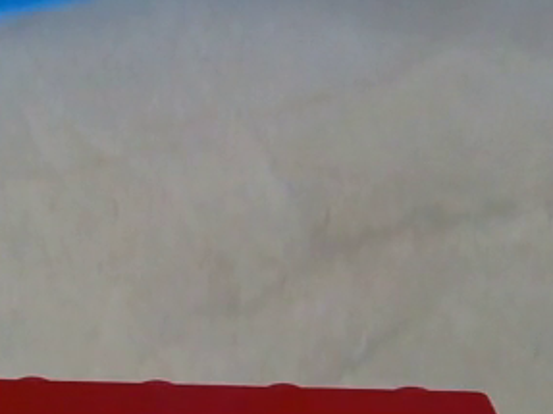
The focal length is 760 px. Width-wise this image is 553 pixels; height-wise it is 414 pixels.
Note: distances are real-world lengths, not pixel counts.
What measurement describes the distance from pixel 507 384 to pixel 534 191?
5.2 cm

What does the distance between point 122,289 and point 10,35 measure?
8.4cm

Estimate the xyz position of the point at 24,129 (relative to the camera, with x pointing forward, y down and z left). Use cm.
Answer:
(22.8, -2.4, 7.8)

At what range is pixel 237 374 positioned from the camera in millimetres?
222

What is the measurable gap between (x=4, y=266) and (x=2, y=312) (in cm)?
1.5

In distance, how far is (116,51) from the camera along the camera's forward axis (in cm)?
22.2

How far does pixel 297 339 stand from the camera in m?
0.218

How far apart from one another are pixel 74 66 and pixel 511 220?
132mm

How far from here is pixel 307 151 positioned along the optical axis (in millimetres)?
214

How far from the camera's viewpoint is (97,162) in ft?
0.738

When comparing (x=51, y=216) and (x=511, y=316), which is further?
(x=51, y=216)

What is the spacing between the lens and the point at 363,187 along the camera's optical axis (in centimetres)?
21.2

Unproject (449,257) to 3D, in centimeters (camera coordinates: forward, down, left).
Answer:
(20.9, 1.4, -4.6)

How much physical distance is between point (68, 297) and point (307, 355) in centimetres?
7.6

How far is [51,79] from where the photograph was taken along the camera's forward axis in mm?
226

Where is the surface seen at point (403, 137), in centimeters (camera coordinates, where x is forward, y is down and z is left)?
(21.0, -1.8, -3.4)

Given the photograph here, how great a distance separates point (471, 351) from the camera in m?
0.210

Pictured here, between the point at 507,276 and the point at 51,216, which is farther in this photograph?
the point at 51,216

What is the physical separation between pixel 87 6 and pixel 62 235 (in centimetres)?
6.9

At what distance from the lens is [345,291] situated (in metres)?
0.215
